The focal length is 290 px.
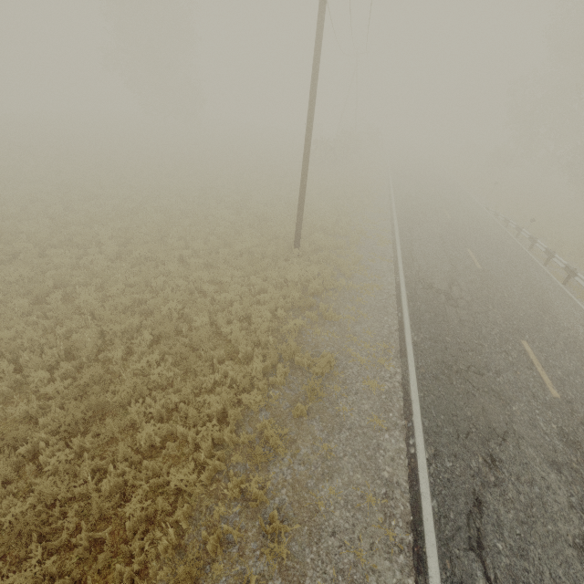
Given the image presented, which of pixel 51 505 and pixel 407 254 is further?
pixel 407 254

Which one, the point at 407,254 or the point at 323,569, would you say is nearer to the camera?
the point at 323,569

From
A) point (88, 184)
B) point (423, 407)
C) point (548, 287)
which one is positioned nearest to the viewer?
point (423, 407)

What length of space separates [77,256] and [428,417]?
42.5ft

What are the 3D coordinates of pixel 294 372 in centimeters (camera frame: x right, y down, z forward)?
(6, 213, 771)

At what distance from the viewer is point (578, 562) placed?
473cm

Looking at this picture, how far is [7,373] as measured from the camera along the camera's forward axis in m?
6.75

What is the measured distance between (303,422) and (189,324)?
4689 mm

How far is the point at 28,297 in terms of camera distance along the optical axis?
867 cm

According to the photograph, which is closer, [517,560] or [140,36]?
[517,560]

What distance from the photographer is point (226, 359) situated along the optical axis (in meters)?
8.07

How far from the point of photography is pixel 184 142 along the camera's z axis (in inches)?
1287

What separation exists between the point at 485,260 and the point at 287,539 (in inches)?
585

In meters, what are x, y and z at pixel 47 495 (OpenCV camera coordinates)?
(-4.05, 3.37, 4.84)

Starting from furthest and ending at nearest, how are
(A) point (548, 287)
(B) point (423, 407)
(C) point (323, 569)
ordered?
(A) point (548, 287)
(B) point (423, 407)
(C) point (323, 569)

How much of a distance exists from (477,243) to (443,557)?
51.5 feet

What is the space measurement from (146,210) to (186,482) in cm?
1495

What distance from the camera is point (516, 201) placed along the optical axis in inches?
1045

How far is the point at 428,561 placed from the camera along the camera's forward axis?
463cm

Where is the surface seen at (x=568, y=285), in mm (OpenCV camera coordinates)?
(12834, -317, 13531)

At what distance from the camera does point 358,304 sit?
1062cm

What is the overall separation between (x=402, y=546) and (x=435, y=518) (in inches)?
30.1

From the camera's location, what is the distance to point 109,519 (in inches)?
194
